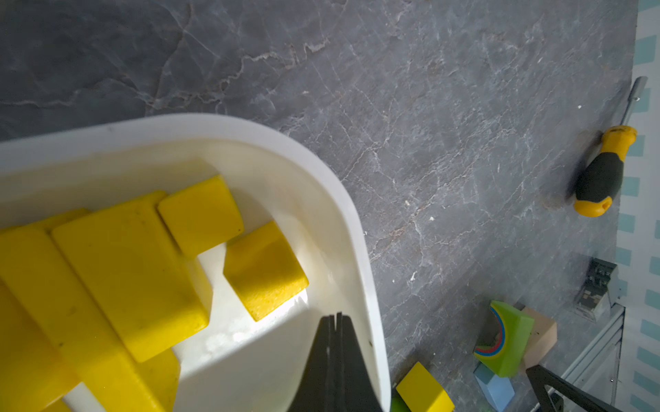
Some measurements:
[request] How far should I advance the hand so its fingertips are level with the tub seen at (321, 171) in mm?
[reply] 7 mm
[request] For the tub seen at (321, 171), what's the left/right correction for the gripper in mm?
[reply] 4 mm to the left
[request] How far is the tub seen at (321, 171) displaced vertically from the end effector's aim, in the end effector frame?
1. 63 mm down
2. 63 mm up
[reply] 2
